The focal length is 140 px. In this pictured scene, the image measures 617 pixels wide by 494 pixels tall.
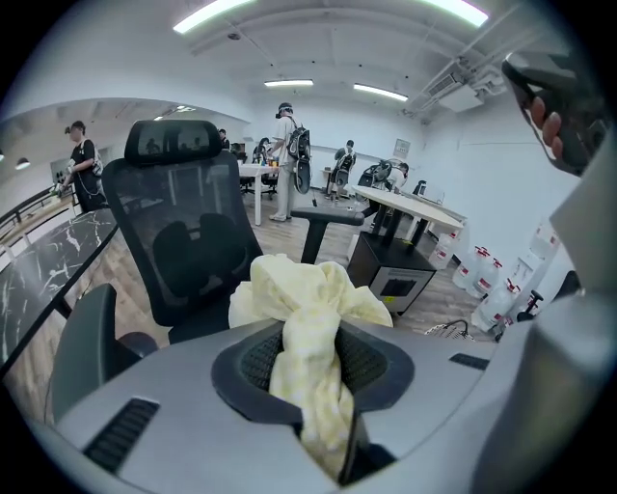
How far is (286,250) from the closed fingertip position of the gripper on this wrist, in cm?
172.4

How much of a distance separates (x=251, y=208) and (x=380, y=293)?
2854 millimetres

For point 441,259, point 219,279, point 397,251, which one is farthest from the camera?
point 441,259

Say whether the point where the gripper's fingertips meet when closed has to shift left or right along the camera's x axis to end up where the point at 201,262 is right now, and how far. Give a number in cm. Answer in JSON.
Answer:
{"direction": "left", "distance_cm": 44.4}

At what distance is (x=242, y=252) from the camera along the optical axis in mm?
657

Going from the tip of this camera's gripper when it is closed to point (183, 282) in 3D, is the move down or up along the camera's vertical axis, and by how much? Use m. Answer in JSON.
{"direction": "down", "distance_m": 0.100}

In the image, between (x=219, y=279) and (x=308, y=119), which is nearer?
(x=219, y=279)

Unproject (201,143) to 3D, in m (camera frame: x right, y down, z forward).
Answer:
(-0.443, -0.411, 0.444)

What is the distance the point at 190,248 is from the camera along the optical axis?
1.557ft

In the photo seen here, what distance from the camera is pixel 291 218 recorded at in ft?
8.985

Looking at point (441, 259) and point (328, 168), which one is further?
point (328, 168)

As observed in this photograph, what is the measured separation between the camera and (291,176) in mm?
2170

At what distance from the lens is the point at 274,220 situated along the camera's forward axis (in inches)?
100.58

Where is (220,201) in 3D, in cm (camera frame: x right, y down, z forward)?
(-38.3, -18.2, 56.1)

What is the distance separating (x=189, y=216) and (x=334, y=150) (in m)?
5.960

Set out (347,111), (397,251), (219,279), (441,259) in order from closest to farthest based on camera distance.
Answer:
(219,279), (397,251), (441,259), (347,111)

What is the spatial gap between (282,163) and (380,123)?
4900 mm

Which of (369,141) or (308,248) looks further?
(369,141)

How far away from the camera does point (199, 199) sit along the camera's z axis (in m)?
0.491

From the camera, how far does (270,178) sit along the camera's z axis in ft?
11.830

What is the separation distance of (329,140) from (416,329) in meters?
6.086

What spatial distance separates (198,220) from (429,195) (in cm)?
372.3

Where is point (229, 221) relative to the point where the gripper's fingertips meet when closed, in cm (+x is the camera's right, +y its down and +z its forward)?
(-35.9, -15.0, 48.8)

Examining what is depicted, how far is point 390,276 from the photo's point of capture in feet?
2.778

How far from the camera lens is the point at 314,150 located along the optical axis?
5.182 m

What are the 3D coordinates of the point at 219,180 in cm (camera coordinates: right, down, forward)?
(-39.2, -27.3, 55.0)

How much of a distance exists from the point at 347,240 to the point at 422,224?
44.91 inches
